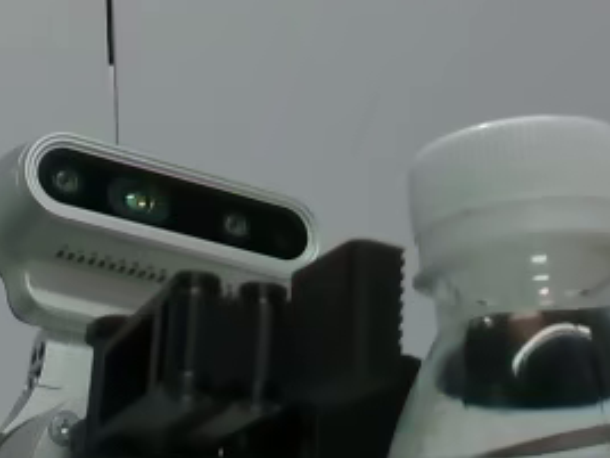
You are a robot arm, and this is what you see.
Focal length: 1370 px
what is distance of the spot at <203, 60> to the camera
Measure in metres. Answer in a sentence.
Seen from the camera, the spot at <203, 60> lies at a depth of 0.817 metres.

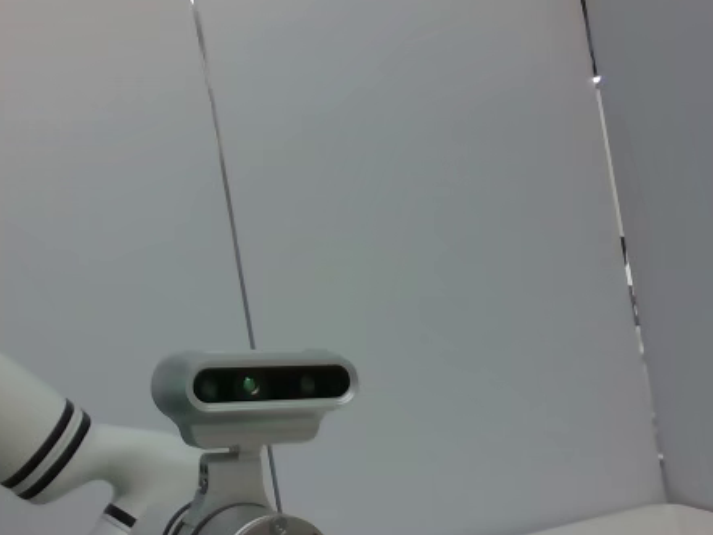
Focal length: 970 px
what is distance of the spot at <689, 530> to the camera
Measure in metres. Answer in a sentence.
Seen from the camera, the spot at <689, 530> lies at a depth of 0.913 metres.

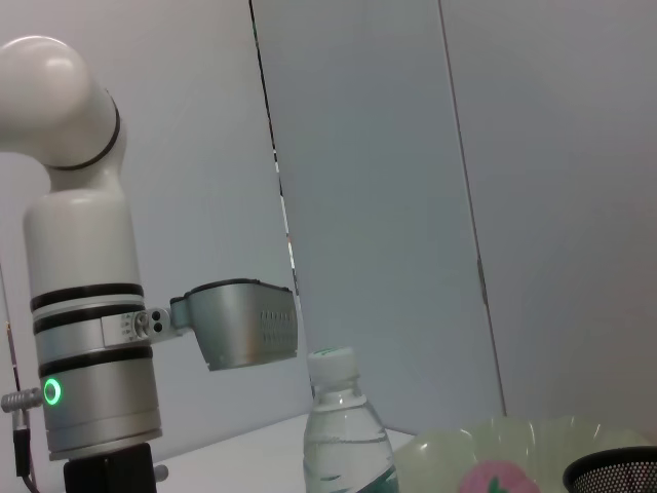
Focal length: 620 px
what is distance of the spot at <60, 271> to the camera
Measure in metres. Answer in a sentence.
Seen from the camera, the spot at <60, 271> lies at a depth of 0.326 metres.

